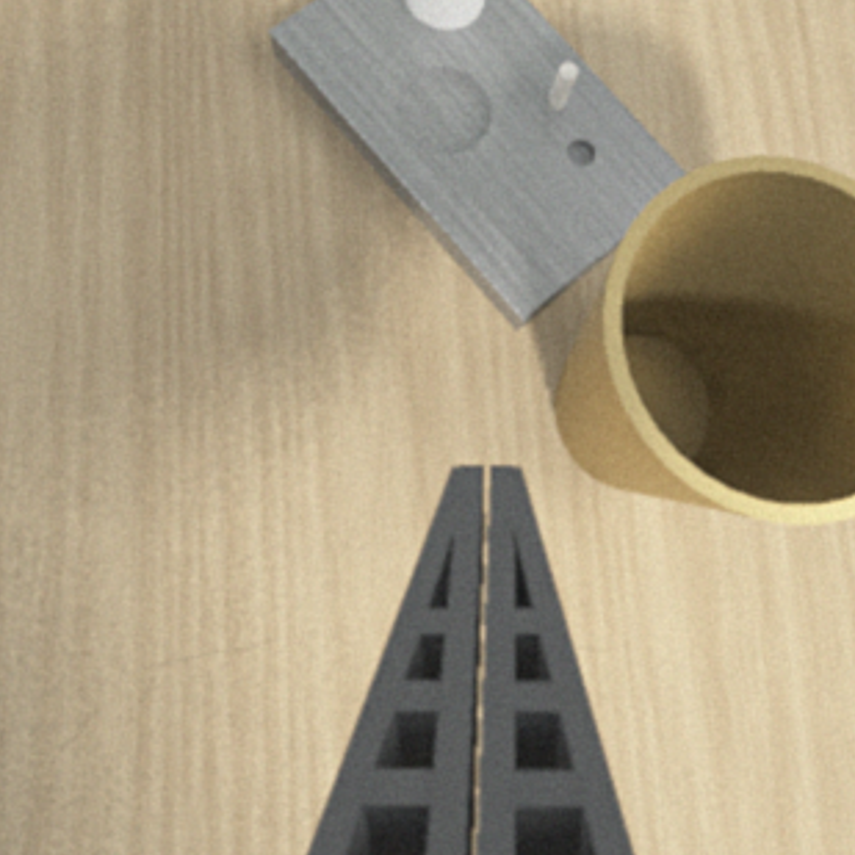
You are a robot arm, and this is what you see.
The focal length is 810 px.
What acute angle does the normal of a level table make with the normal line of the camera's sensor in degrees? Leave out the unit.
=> 8
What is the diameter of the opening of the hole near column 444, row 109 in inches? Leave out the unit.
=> 1.0
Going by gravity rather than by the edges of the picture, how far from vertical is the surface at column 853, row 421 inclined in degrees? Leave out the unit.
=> 7
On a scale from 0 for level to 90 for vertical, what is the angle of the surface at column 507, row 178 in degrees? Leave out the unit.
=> 0
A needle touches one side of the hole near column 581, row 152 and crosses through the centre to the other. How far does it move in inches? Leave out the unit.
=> 0.3
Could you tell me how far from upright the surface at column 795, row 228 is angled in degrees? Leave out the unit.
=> 7
